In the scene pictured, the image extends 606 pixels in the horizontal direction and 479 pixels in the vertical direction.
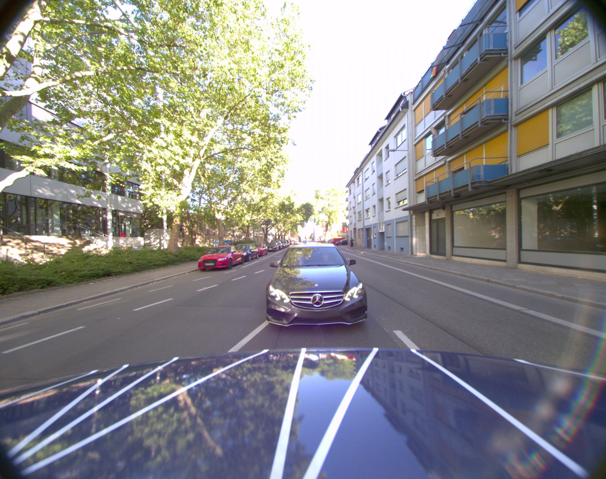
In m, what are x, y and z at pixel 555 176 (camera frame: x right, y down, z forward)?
(8.70, -2.25, 7.38)

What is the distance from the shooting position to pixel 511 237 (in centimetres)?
903

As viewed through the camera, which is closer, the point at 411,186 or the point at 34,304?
the point at 34,304

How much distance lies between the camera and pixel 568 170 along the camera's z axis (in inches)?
262

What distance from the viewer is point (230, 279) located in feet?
32.0

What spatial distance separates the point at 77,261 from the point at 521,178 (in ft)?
59.1

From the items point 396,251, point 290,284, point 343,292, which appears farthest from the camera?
point 396,251

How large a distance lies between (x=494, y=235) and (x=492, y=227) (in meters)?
0.50

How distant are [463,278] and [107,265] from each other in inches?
628

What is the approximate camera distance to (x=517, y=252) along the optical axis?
8.82 m

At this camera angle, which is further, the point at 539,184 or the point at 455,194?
the point at 455,194

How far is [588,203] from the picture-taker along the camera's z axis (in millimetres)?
12516

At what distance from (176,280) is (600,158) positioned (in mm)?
15459

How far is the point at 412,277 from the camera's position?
30.0 feet

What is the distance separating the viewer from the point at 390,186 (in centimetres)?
2197

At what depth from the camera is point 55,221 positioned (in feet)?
62.7

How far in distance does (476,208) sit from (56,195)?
102 feet

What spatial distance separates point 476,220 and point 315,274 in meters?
13.2

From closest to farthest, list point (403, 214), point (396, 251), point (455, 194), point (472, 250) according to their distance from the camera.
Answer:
point (455, 194) < point (472, 250) < point (403, 214) < point (396, 251)

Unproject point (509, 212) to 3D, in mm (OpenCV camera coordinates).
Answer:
(8769, -1246, 9110)

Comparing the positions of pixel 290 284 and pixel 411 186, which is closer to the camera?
pixel 290 284

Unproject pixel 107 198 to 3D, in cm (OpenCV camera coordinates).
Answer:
(-1751, -382, 1898)

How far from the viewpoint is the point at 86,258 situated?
31.8 ft
